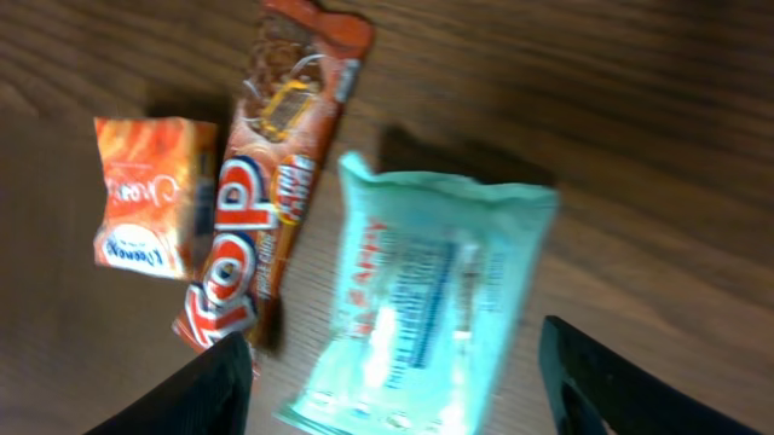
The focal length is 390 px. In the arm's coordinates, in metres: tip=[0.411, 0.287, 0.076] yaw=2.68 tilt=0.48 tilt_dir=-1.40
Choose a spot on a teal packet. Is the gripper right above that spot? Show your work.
Teal packet: at (422, 320)
Where the gripper would land: (421, 309)
Error right in the picture: about 0.001 m
Error up in the picture: about -0.004 m
Picture right, in the arm's axes = (cos(yaw), sin(yaw)) = (cos(2.68), sin(2.68)) = (-0.895, 0.445)
Picture up, in the arm's axes = (-sin(yaw), cos(yaw)) = (-0.445, -0.895)
Move = error right * picture right + error up * picture up = 0.001 * (-0.895, 0.445) + (-0.004) * (-0.445, -0.895) = (0.001, 0.004) m
Target = tip + move = (0.411, 0.287) + (0.001, 0.004) = (0.412, 0.291) m
Length of the move = sqrt(0.001^2 + 0.004^2) = 0.004 m
Lined up (within 0.02 m)? 0.004 < 0.02, so yes
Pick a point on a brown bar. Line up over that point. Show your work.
Brown bar: at (273, 181)
Where the gripper would land: (421, 309)
Error right in the picture: about -0.067 m
Error up in the picture: about 0.046 m
Picture right, in the arm's axes = (cos(yaw), sin(yaw)) = (cos(2.68), sin(2.68)) = (-0.895, 0.445)
Picture up, in the arm's axes = (-sin(yaw), cos(yaw)) = (-0.445, -0.895)
Move = error right * picture right + error up * picture up = -0.067 * (-0.895, 0.445) + 0.046 * (-0.445, -0.895) = (0.039, -0.071) m
Target = tip + move = (0.411, 0.287) + (0.039, -0.071) = (0.450, 0.216) m
Length of the move = sqrt(0.039^2 + (-0.071)^2) = 0.081 m
Lined up before moving (within 0.02 m)? 0.081 >= 0.02, so no
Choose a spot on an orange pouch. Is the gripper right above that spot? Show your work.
Orange pouch: at (143, 192)
Where the gripper would land: (421, 309)
Error right in the picture: about -0.126 m
Error up in the picture: about 0.041 m
Picture right, in the arm's axes = (cos(yaw), sin(yaw)) = (cos(2.68), sin(2.68)) = (-0.895, 0.445)
Picture up, in the arm's axes = (-sin(yaw), cos(yaw)) = (-0.445, -0.895)
Move = error right * picture right + error up * picture up = -0.126 * (-0.895, 0.445) + 0.041 * (-0.445, -0.895) = (0.095, -0.093) m
Target = tip + move = (0.411, 0.287) + (0.095, -0.093) = (0.506, 0.194) m
Length of the move = sqrt(0.095^2 + (-0.093)^2) = 0.133 m
Lined up (within 0.02 m)? 0.133 >= 0.02, so no
